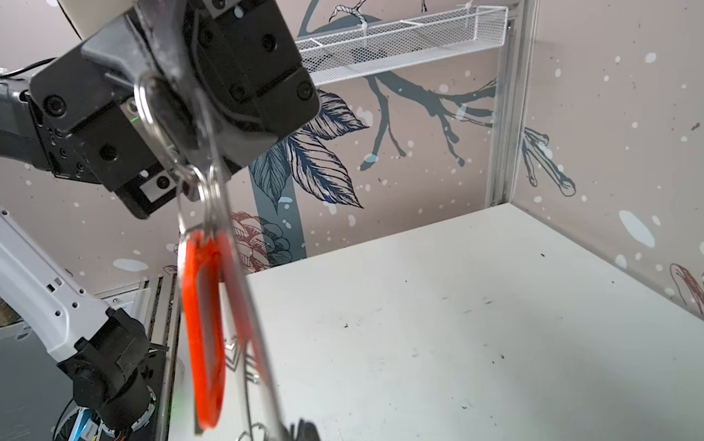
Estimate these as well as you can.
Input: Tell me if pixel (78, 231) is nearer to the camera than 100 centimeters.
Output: Yep.
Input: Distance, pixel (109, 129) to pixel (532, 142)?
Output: 81.3 centimeters.
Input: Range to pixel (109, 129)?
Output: 13.5 centimeters.
